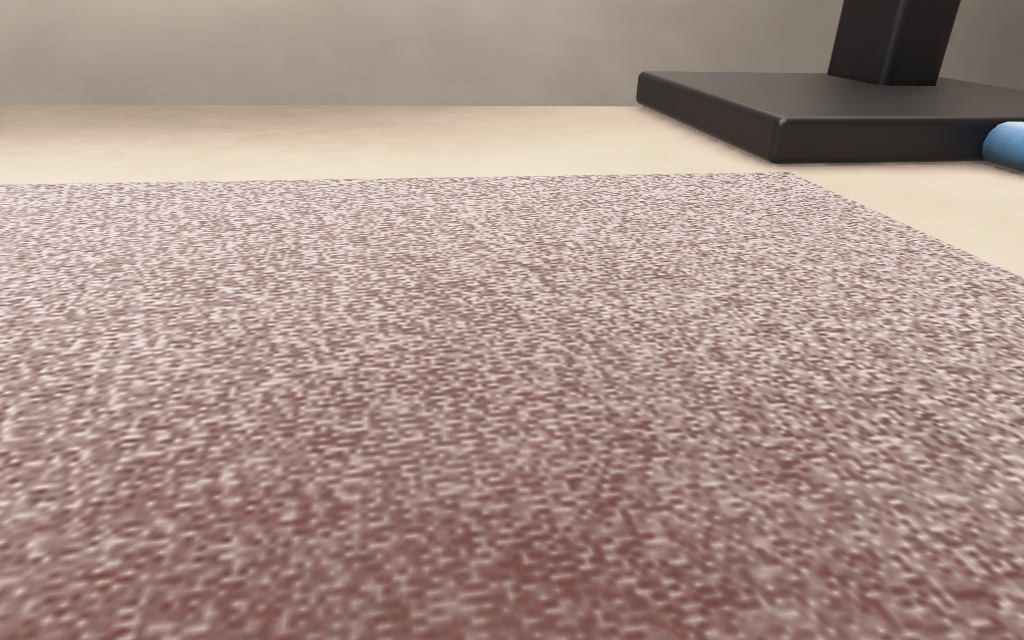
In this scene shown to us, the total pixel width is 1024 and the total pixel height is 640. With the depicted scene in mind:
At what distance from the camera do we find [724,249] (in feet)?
1.45

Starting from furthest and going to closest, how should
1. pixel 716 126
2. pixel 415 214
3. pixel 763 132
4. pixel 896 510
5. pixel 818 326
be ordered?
pixel 716 126, pixel 763 132, pixel 415 214, pixel 818 326, pixel 896 510

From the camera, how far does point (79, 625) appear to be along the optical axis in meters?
0.17

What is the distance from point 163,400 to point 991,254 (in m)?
0.53

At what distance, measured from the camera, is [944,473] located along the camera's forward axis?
9.38 inches

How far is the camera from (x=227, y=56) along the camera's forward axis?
5.177 ft

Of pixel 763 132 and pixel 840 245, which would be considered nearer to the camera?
pixel 840 245

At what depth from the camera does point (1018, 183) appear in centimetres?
66.5

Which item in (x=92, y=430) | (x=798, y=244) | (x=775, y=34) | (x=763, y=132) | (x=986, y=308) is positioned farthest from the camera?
(x=775, y=34)

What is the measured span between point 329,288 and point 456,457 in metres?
0.17

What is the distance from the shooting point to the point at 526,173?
0.64 m

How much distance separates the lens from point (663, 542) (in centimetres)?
20.4

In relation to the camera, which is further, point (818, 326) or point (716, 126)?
point (716, 126)

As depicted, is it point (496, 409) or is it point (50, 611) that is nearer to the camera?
point (50, 611)

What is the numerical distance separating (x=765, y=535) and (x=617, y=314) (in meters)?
0.16

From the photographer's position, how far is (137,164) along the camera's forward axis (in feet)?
2.05

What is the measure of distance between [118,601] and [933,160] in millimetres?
834

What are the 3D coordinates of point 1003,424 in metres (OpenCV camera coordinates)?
(0.197, 0.042, 0.267)

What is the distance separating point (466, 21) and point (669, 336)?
1519 millimetres

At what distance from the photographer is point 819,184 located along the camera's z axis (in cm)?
63.7

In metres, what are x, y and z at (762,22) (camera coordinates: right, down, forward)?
(0.665, -0.790, 1.773)

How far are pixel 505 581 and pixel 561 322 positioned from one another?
0.549 ft

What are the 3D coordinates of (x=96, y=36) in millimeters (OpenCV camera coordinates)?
(-942, -642, 1512)
